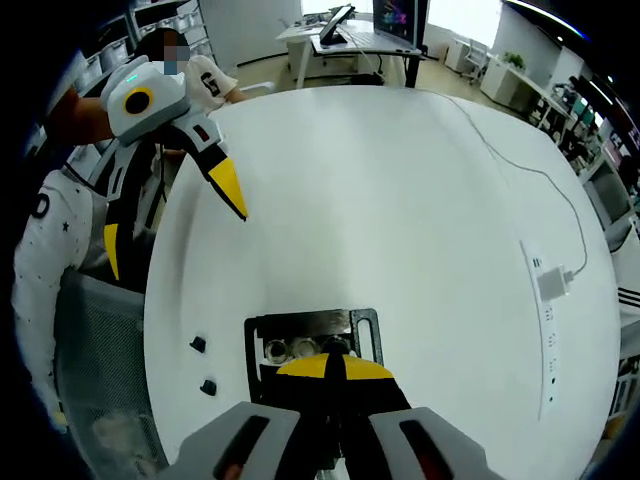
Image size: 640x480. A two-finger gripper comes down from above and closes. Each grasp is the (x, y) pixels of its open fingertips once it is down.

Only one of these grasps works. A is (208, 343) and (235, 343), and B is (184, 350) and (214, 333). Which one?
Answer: B

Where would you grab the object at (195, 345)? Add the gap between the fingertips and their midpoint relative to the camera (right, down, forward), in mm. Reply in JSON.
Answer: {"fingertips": [[185, 335], [216, 353]], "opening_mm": 51, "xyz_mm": [-150, 105, 195]}

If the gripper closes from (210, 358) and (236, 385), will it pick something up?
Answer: No

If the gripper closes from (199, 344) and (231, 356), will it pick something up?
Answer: No

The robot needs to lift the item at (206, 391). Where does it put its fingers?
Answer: [[204, 399], [217, 374]]

